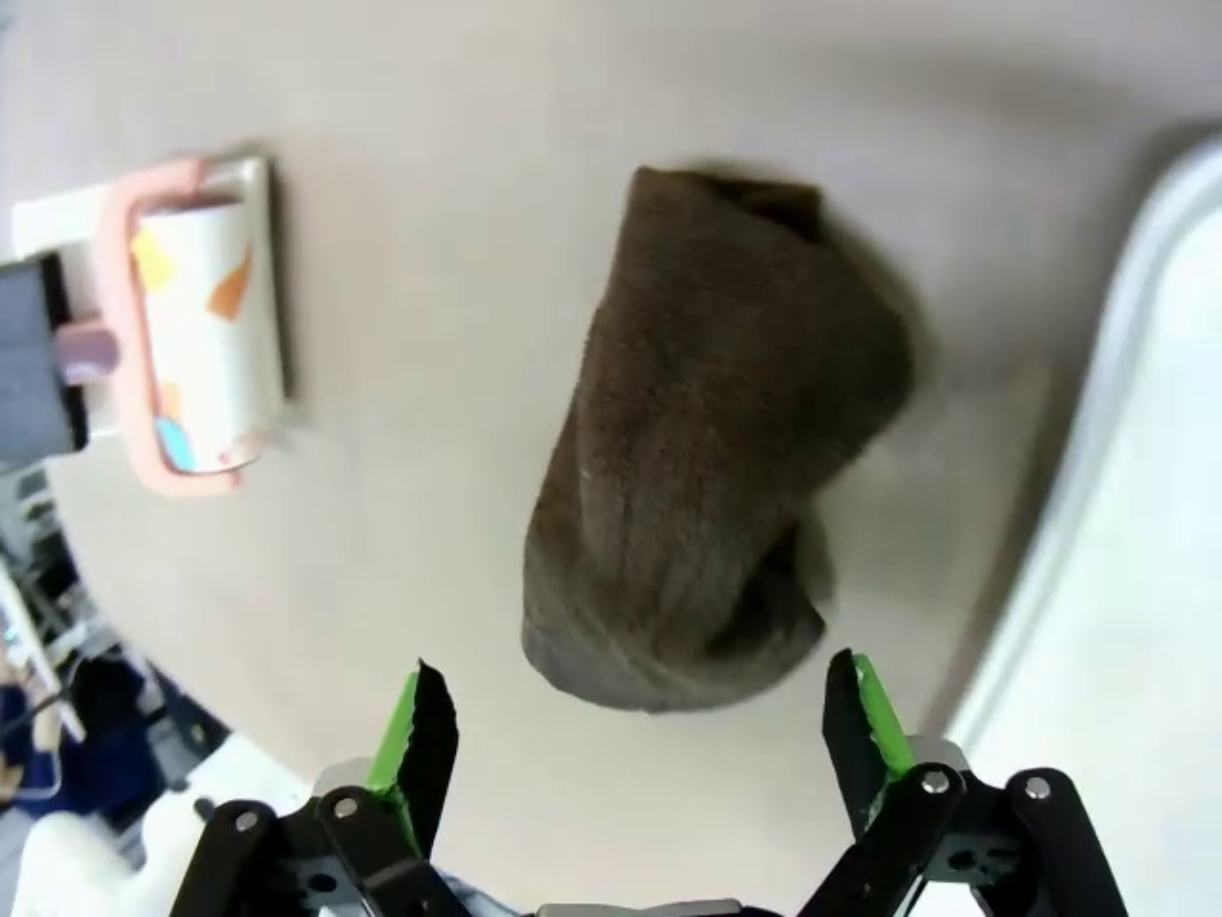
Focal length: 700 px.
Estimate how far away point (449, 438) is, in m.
0.247
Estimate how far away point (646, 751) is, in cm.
26.5
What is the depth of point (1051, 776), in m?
0.081
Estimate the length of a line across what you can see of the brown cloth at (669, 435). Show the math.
Physical size: about 6.1 cm
Endpoints: (571, 406), (827, 483)
Size in pixels = sqrt((827 - 571)^2 + (483 - 406)^2) = 267 px
